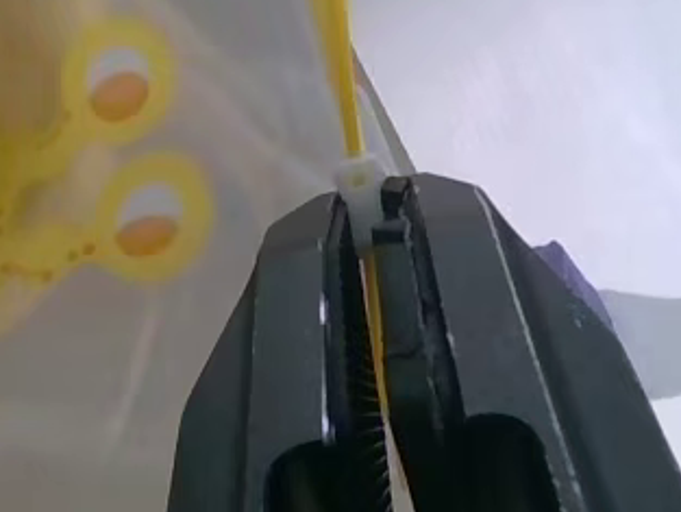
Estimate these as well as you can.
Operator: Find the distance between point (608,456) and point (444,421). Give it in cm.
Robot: 1.2 cm.
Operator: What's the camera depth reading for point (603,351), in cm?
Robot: 6.9 cm.
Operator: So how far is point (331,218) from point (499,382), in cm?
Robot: 2.9 cm.
